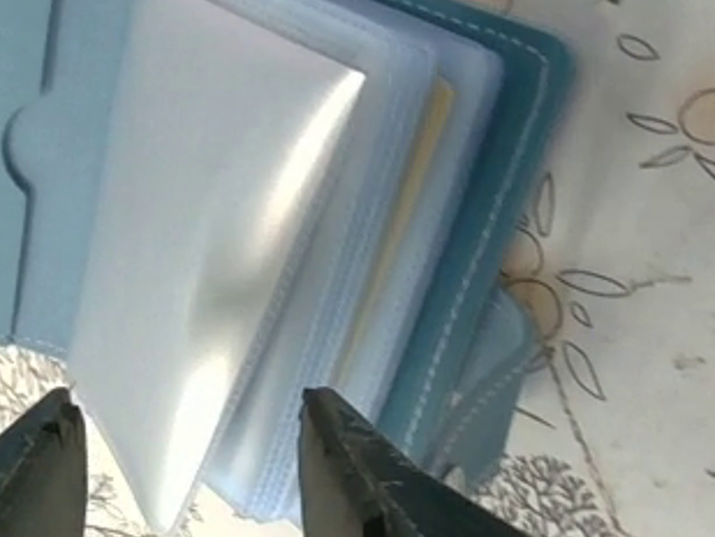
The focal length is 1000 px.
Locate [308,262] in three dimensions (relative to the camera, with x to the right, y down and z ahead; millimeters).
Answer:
(-8, -1, 165)

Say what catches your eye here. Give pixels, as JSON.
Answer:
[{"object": "clear sleeves", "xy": [225, 207]}]

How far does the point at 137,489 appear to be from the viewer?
0.637 feet

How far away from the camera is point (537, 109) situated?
161 millimetres

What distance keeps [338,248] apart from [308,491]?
45 mm

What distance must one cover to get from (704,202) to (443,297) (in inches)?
1.63

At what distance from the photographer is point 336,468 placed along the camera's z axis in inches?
4.34

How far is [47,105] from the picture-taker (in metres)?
0.19

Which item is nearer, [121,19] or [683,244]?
[683,244]

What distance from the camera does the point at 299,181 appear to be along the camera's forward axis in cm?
16.1

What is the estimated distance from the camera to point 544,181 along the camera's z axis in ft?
0.54

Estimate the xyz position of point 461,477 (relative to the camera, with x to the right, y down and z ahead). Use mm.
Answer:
(18, 38, 184)

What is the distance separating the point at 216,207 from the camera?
0.564 ft

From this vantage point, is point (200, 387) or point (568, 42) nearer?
point (568, 42)

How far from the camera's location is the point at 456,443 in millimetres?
182

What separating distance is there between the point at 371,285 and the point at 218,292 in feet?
0.09

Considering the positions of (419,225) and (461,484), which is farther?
(461,484)

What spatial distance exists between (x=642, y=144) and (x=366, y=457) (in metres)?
0.07
